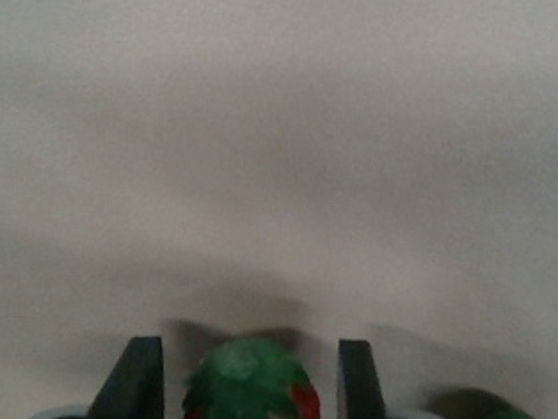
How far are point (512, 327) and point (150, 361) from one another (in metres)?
0.09

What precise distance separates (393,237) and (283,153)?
0.03 m

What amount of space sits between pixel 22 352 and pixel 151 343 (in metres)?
0.04

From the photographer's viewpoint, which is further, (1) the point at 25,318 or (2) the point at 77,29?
(1) the point at 25,318

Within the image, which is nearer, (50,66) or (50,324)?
(50,66)

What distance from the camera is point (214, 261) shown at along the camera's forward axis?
0.550 ft

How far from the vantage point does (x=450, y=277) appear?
0.549 ft

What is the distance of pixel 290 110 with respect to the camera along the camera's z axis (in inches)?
6.07

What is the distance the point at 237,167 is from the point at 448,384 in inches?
3.03

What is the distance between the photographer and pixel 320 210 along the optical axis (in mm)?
162

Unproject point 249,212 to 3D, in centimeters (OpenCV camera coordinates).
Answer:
(-0.7, 0.0, 16.3)

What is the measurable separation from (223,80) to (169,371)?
75mm

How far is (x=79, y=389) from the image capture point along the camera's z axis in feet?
0.59

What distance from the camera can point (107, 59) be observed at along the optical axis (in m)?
0.15

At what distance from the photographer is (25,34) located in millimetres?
150

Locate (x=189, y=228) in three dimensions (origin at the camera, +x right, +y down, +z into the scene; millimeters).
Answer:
(-21, 4, 165)

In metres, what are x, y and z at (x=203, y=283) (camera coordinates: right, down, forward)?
(-0.018, 0.017, 0.170)

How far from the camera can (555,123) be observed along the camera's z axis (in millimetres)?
153

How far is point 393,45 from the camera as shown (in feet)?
0.49
